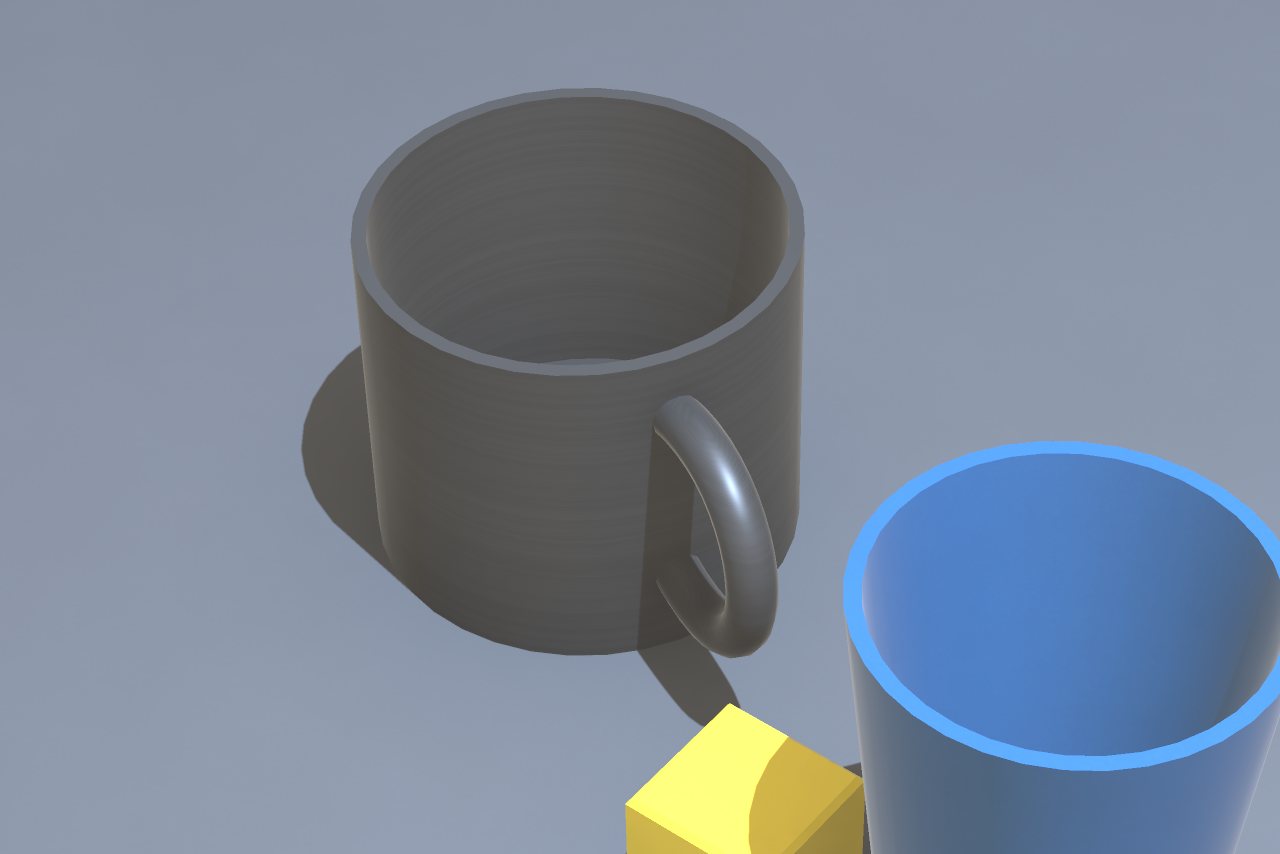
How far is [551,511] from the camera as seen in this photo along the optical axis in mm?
638

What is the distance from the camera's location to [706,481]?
0.609m

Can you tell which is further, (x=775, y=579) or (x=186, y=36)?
(x=186, y=36)

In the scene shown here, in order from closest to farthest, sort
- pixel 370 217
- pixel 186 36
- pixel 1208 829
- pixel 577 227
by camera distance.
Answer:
pixel 1208 829
pixel 370 217
pixel 577 227
pixel 186 36

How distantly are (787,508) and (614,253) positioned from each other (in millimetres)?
70

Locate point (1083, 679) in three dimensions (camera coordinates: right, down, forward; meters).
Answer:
(0.078, 0.044, 0.577)

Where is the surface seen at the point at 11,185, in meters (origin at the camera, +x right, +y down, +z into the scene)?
(-0.149, -0.057, 0.781)

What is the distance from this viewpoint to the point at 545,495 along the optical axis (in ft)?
2.084

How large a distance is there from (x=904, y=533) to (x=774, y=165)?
13.5 cm

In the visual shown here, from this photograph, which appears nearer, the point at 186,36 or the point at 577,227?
the point at 577,227

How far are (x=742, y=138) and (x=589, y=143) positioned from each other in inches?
1.45

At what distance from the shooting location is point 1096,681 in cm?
57.7

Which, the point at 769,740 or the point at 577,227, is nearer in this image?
the point at 769,740

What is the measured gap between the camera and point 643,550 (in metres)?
0.647

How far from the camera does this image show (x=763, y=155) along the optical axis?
661mm

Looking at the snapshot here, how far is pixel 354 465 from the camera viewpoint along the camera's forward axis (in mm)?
707

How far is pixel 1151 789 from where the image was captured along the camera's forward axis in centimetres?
50.3

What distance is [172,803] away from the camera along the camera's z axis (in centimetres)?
63.8

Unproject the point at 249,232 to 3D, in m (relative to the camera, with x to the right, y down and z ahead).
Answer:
(-0.091, -0.045, 0.766)

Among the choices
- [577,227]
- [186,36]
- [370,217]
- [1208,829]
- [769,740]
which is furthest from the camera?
[186,36]

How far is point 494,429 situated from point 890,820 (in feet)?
0.426

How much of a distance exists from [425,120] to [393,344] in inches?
6.89

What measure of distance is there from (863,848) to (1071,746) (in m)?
0.057
